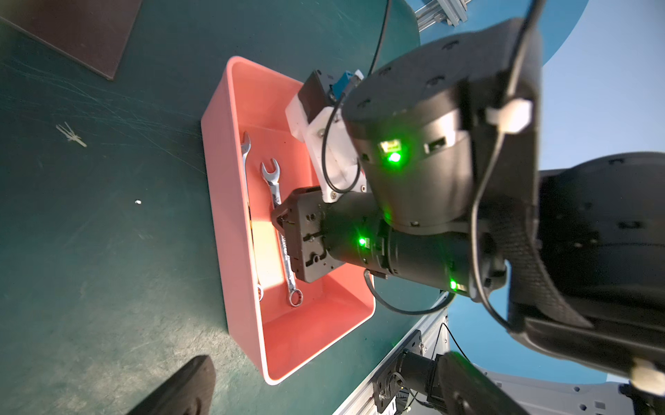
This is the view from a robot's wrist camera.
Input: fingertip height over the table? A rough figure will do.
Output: 0.17 metres.
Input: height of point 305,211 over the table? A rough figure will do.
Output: 0.10 metres.
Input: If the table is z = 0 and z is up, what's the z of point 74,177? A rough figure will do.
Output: 0.00 metres.
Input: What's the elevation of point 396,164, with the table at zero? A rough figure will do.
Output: 0.19 metres.
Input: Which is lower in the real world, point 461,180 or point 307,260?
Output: Point 307,260.
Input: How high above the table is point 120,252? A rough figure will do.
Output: 0.00 metres.
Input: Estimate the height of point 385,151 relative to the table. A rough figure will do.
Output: 0.19 metres.
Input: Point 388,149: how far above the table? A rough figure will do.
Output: 0.19 metres.
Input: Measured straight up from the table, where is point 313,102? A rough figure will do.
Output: 0.11 metres.
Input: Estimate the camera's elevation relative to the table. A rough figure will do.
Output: 0.24 metres.
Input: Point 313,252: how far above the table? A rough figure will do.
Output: 0.10 metres.
